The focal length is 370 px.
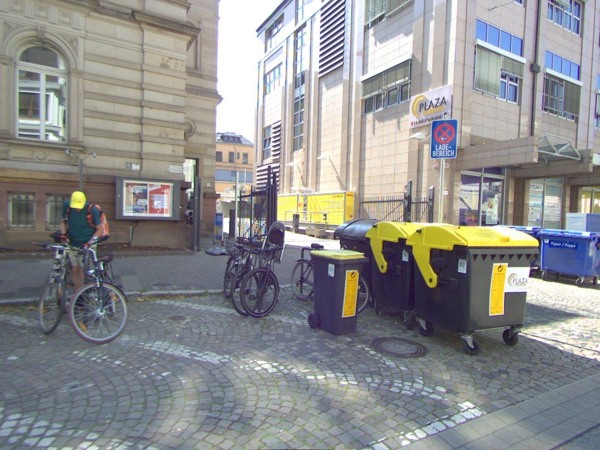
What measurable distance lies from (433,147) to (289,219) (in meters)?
20.0

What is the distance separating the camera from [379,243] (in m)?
5.69

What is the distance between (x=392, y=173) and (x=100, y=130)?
42.1 ft

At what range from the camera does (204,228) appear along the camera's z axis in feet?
57.1

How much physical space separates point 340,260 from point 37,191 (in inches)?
358

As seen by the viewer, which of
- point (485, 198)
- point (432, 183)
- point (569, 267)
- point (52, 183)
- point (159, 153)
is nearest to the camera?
point (569, 267)

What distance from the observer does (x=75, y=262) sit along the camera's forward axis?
5449 mm

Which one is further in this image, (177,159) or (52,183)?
(177,159)

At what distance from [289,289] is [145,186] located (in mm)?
6153

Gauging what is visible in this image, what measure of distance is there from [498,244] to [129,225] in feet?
31.9

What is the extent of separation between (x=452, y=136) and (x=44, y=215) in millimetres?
10361

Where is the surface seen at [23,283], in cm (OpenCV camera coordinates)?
(-461, 94, 610)

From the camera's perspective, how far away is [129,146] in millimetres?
10878

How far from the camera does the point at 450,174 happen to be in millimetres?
16224

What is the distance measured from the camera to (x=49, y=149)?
32.5ft

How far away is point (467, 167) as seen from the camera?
57.0 feet

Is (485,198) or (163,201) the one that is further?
(485,198)

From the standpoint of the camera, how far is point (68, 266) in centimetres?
534

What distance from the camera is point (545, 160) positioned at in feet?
54.6

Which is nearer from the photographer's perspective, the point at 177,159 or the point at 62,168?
the point at 62,168

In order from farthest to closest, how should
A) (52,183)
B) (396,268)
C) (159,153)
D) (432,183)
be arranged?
1. (432,183)
2. (159,153)
3. (52,183)
4. (396,268)

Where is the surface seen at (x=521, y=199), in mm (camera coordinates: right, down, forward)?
(11272, -1244, 18896)

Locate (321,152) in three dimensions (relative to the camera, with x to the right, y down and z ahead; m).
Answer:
(1.34, -4.29, 22.85)
